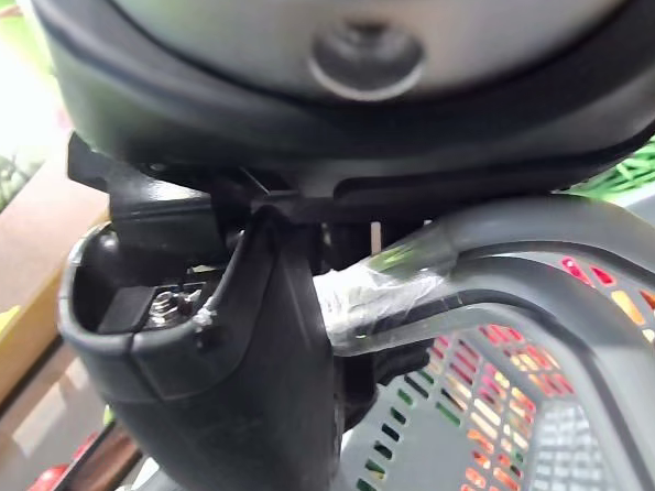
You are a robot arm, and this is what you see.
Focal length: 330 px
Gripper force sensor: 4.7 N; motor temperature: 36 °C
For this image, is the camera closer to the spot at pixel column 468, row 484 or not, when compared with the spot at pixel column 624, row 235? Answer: No.
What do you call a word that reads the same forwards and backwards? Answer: A word that reads the same in both directions is called a palindrome.
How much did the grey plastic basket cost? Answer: The photo gives no way to tell what the basket cost.
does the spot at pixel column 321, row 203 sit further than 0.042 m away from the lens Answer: Yes.
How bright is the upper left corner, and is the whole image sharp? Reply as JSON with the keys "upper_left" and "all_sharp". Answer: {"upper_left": "very bright, washed out", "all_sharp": false}
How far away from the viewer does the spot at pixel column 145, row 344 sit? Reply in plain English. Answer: Around 0.051 m.
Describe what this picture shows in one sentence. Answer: A close-up of a black gripper-like device with a rounded grey and black part above it, next to a grey slotted plastic basket with clear film or tape around its handle and blurry colourful things behind it.
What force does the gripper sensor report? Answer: 4.7 N
